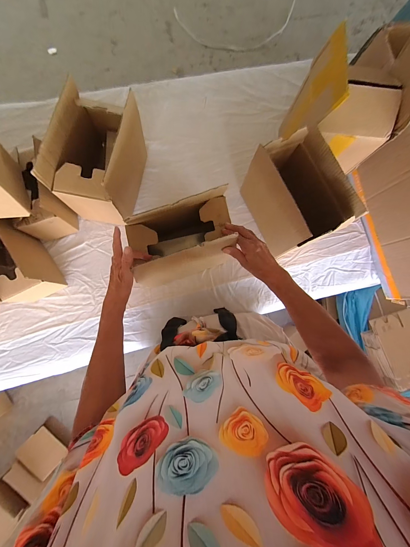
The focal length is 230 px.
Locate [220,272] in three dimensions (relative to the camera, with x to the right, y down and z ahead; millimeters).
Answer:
(45, -4, 672)

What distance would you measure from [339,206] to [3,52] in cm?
220.9

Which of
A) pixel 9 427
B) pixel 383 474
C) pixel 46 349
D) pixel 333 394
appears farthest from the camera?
pixel 9 427

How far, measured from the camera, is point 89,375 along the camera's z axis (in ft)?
1.198

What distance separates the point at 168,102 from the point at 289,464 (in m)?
0.921

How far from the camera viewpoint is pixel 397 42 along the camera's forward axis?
550 mm

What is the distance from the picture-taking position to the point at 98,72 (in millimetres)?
1522

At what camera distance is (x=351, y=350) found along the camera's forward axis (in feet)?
1.151

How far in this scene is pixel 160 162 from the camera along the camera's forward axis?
695mm

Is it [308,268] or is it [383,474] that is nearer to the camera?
[383,474]

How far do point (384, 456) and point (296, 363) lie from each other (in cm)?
15.6

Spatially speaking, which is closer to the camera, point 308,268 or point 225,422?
point 225,422

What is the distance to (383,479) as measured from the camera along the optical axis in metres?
0.162

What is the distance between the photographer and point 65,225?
590 mm

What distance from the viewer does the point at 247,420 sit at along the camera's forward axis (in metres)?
0.195

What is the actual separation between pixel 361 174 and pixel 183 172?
0.562 meters

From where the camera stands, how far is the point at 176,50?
1.612m

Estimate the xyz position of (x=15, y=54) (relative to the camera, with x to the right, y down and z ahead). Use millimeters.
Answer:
(-1215, -1400, 1447)

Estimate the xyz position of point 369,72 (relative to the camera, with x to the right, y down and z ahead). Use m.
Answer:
(0.455, -0.555, 0.625)

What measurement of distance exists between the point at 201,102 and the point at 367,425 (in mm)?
899

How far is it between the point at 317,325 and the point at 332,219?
336 millimetres

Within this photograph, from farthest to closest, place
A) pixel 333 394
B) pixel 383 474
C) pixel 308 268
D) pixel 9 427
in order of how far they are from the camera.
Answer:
pixel 9 427 → pixel 308 268 → pixel 333 394 → pixel 383 474

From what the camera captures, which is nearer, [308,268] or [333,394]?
[333,394]
